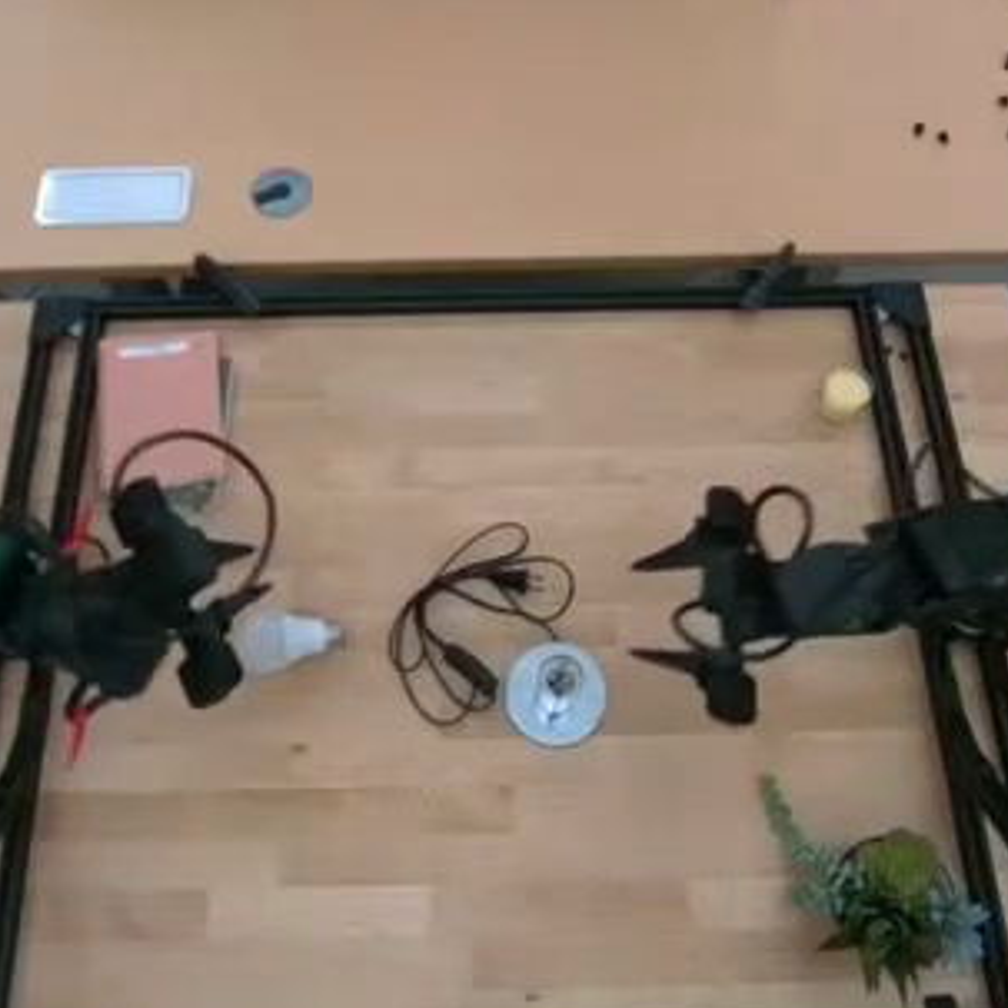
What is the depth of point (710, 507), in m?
0.866
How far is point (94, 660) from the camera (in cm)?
70.1
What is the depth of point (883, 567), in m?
0.715
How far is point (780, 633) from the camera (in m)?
0.824
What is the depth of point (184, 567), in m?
0.779
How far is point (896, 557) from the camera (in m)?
0.766
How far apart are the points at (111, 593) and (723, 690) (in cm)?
46.7
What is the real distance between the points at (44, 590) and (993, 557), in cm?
66.5
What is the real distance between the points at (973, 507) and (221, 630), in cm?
57.3
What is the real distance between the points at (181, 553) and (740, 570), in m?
0.414
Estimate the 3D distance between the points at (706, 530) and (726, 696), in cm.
13.9
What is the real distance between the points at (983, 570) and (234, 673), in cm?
55.4
